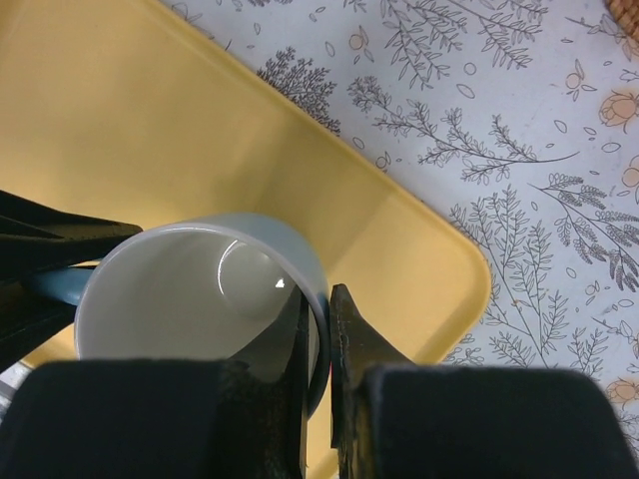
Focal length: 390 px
Q1. Tell me the distance between pixel (105, 278) and pixel (359, 302). Use inches.
A1. 5.6

Q2. Find the difference in distance from the camera, pixel (406, 65) versus pixel (105, 278). Use inches.
A2. 3.1

Q3. the camera and pixel (476, 232) more than 4.3in apart? Yes or no?
A3. Yes

Q4. Check: pixel (398, 72) nearer than 10in to camera? Yes or no?
A4. Yes

Q5. What is the depth value of pixel (359, 302)? Use inches.
A5. 9.2

